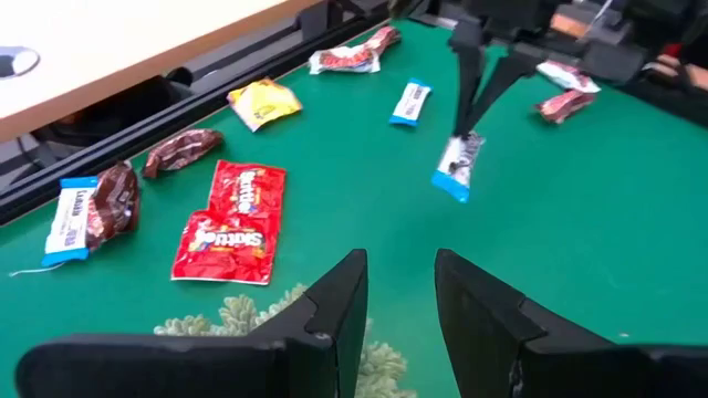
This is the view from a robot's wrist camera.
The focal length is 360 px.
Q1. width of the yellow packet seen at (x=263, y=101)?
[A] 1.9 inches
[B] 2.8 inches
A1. [B]

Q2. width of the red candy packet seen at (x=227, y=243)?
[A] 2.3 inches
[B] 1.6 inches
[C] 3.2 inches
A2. [C]

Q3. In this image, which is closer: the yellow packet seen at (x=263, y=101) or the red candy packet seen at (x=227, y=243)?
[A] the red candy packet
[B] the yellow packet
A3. [A]

